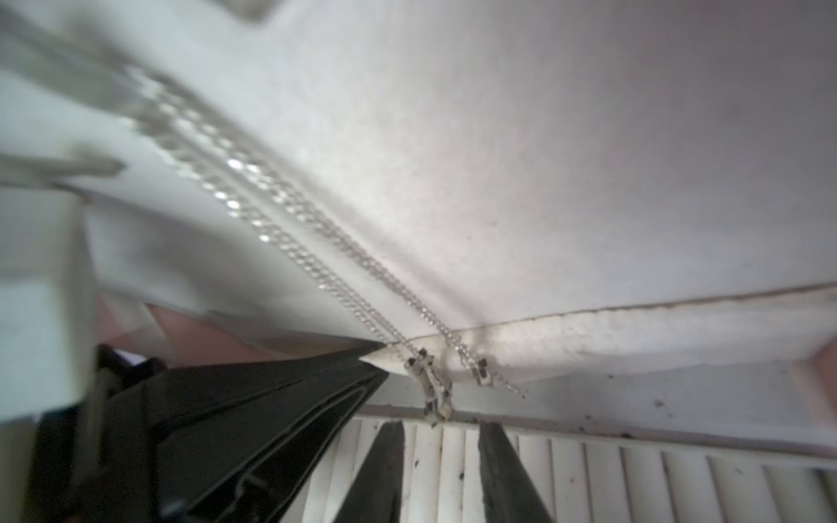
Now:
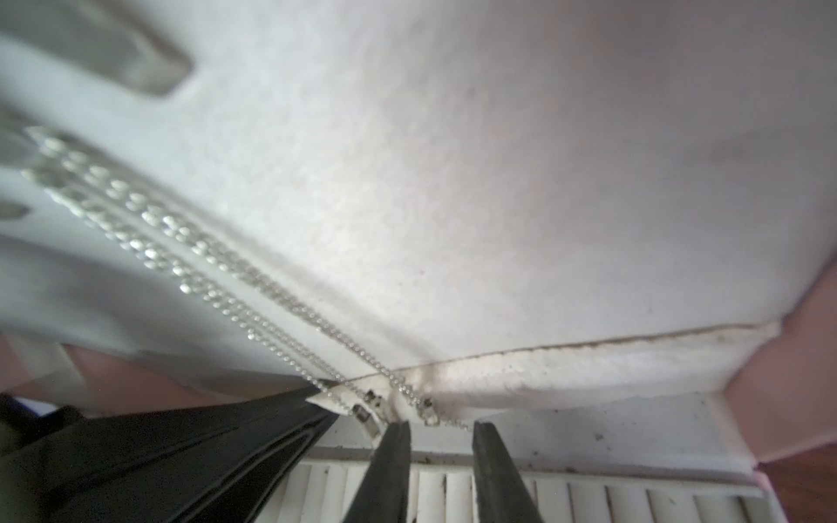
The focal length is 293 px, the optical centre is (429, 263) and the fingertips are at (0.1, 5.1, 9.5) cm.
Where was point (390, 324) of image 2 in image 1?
[449, 283]
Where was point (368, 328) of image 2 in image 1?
[426, 288]
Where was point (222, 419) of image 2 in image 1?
[288, 372]
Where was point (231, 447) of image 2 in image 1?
[297, 398]
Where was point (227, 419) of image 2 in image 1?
[292, 373]
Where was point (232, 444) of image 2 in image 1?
[298, 395]
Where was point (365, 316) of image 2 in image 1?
[426, 274]
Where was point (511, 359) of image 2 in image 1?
[571, 321]
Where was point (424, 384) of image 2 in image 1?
[476, 346]
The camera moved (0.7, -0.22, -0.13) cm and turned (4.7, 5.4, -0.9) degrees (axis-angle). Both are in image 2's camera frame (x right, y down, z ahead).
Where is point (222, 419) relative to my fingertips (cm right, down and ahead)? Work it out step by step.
Same point in image 1: (288, 372)
Lens distortion: small, but non-square pixels can throw off triangulation
Depth by eye: about 11.9 cm
Right of the camera: about -8.5 cm
Down from the camera: about 5.9 cm
From the fingertips = (right, down, depth) - fingertips = (-8.5, 5.9, 11.9) - (0.1, 5.1, 9.5) = (-8.6, 0.8, 2.4) cm
Between the fingers? no
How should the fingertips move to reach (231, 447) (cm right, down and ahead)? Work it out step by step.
Same point in image 1: (297, 398)
Lens distortion: small, but non-square pixels can throw off triangulation
Depth by eye: about 11.5 cm
Right of the camera: about -7.8 cm
Down from the camera: about 6.8 cm
From the fingertips = (right, down, depth) - fingertips = (-7.8, 6.8, 11.5) - (0.1, 5.1, 9.5) = (-7.9, 1.7, 2.0) cm
Between the fingers? no
